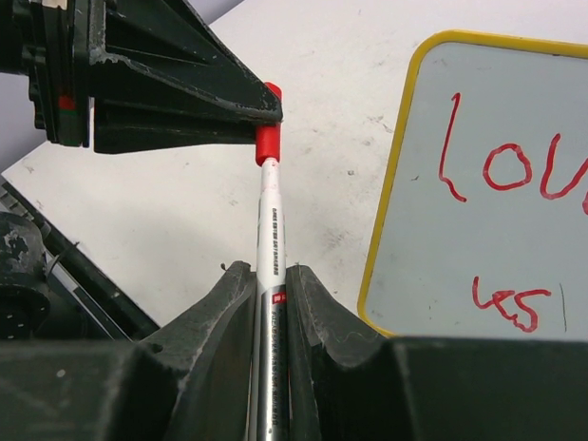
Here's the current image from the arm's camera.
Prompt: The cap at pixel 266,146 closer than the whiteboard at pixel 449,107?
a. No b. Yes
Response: b

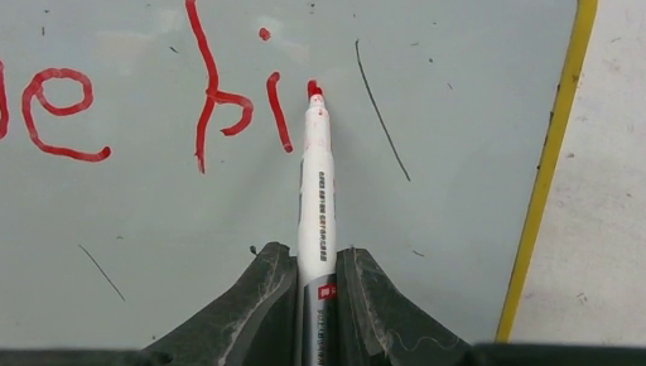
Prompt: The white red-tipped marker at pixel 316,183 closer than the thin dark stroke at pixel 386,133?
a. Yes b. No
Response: a

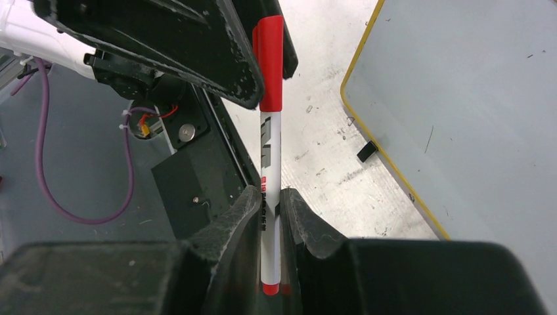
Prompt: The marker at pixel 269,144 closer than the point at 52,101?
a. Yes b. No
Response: a

